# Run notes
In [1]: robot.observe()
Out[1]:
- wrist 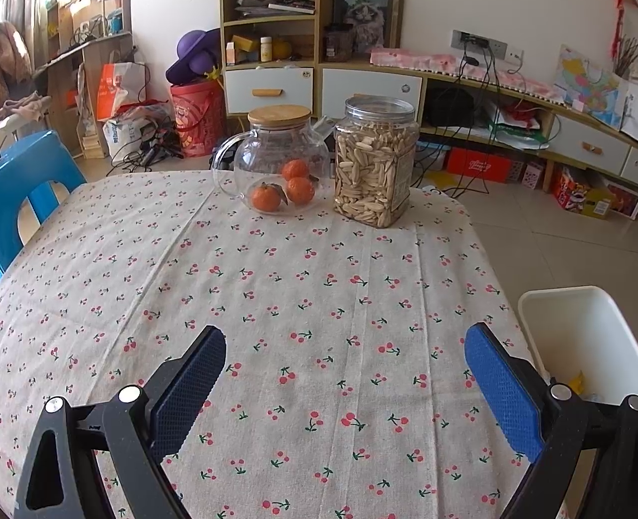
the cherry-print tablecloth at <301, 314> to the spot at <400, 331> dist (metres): 0.094
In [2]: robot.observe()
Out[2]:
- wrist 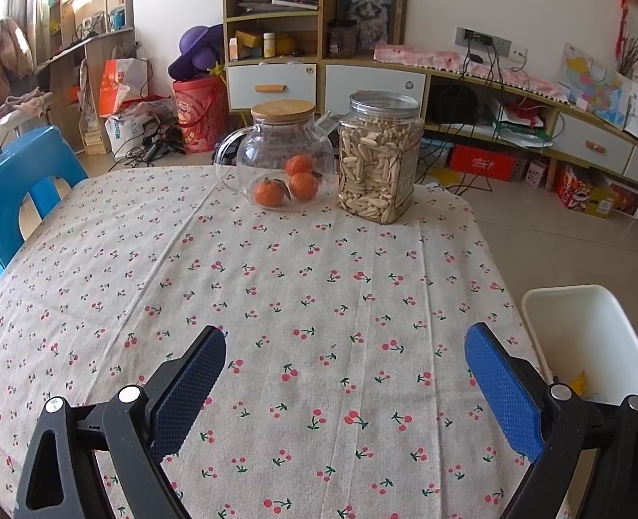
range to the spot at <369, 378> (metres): 0.238
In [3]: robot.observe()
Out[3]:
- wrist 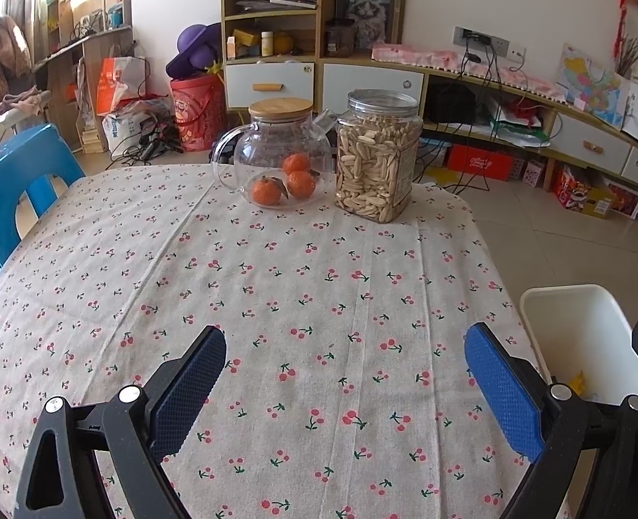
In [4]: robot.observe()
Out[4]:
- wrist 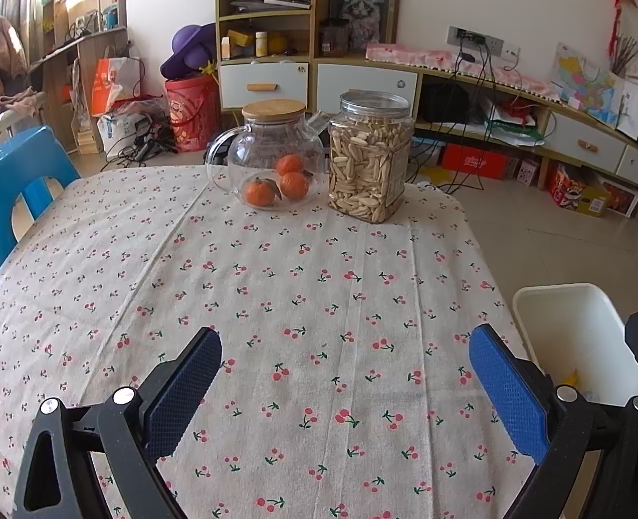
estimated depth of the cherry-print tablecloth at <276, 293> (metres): 0.308
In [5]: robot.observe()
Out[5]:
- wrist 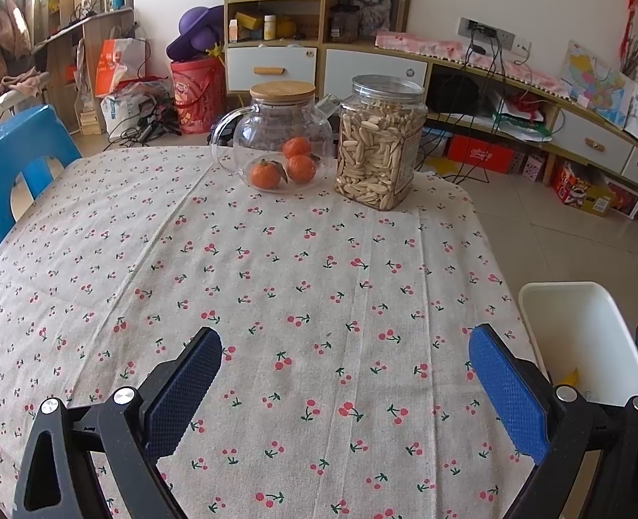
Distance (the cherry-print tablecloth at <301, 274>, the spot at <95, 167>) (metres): 0.463
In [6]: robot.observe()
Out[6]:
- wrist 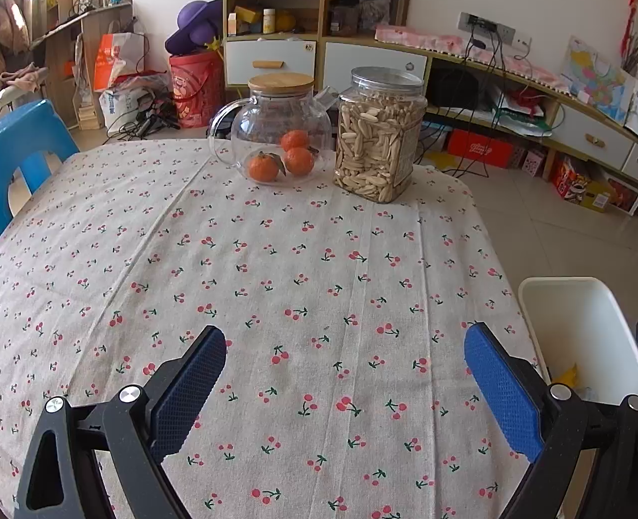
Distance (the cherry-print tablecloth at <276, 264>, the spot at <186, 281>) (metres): 0.091
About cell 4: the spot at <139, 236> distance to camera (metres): 0.362
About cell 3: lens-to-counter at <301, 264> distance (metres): 0.331
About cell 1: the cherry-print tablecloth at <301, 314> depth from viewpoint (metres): 0.294
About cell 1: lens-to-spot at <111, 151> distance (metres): 1.357
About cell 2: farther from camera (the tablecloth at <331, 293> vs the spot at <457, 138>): spot at <457, 138>
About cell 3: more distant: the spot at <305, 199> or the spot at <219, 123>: spot at <219, 123>
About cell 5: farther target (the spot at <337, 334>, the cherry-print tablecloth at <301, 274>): cherry-print tablecloth at <301, 274>
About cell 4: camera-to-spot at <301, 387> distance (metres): 0.234
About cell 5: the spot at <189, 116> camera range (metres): 1.205
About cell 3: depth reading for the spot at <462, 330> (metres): 0.264
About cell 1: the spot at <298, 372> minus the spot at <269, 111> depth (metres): -0.125
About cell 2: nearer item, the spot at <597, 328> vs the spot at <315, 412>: spot at <315, 412>
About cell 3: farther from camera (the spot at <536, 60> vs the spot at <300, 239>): spot at <536, 60>
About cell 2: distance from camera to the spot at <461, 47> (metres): 0.990
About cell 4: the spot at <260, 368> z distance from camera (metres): 0.247
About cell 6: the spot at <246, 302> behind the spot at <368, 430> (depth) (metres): 0.075
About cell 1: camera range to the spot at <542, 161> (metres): 1.040
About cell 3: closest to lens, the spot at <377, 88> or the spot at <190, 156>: spot at <377, 88>
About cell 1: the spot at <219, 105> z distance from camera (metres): 1.215
